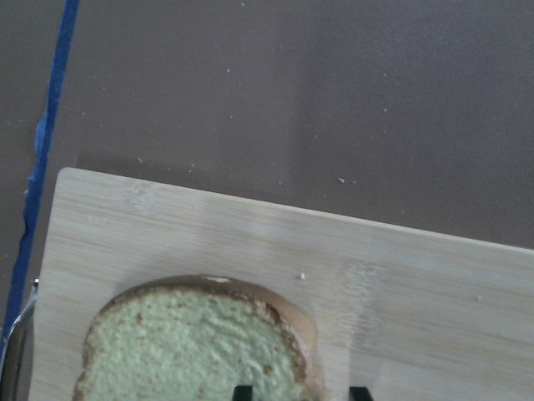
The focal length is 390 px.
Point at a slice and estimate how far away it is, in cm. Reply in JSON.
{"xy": [186, 337], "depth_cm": 16.1}
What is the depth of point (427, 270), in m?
0.162
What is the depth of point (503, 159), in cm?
16.9
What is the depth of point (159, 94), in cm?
21.2
